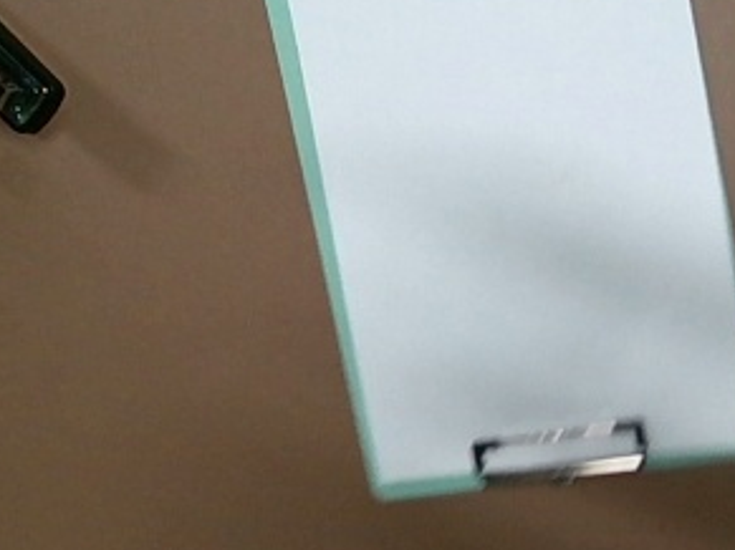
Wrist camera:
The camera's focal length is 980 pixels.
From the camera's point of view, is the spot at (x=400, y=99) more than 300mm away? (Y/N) Y.
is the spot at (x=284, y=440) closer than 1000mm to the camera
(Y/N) Y.
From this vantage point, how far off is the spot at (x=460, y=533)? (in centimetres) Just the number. 55.5
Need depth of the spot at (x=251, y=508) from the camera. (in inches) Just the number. 23.5
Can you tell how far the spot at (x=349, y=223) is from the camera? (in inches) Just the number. 21.6
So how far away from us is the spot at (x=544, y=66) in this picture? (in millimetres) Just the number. 498
